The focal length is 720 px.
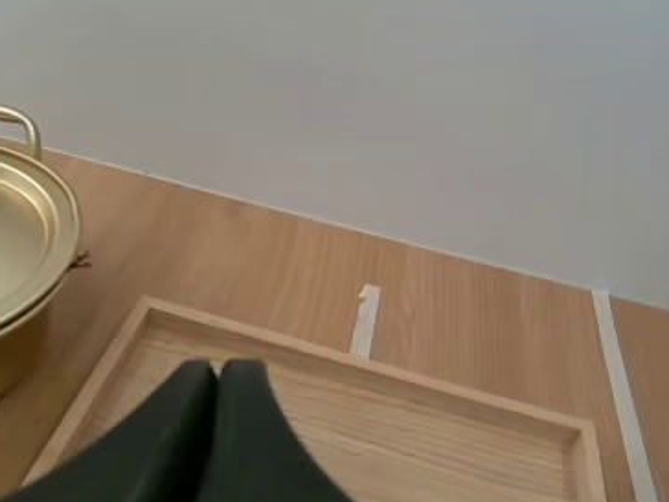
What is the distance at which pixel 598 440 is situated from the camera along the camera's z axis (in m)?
0.423

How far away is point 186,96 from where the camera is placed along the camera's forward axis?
49.7 cm

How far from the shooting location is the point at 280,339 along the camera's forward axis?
0.402 m

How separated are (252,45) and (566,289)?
0.285m

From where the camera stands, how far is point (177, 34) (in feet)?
1.536

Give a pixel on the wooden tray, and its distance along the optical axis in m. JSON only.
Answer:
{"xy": [482, 486], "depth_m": 0.371}

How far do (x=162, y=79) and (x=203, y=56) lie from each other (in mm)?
38

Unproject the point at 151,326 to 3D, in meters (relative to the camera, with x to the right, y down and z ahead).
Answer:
(-0.105, 0.043, 0.408)

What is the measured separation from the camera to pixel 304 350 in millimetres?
399

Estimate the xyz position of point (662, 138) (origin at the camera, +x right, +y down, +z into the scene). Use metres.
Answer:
(0.209, -0.072, 0.458)

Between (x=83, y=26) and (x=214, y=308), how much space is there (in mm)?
217

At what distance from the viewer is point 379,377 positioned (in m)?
0.398

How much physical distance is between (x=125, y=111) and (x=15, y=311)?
0.791ft

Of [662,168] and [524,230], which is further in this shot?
[524,230]

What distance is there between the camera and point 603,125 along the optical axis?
18.07 inches

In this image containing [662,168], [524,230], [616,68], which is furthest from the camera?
[524,230]

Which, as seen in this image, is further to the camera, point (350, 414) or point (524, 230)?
point (524, 230)

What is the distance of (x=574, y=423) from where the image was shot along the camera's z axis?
0.394m
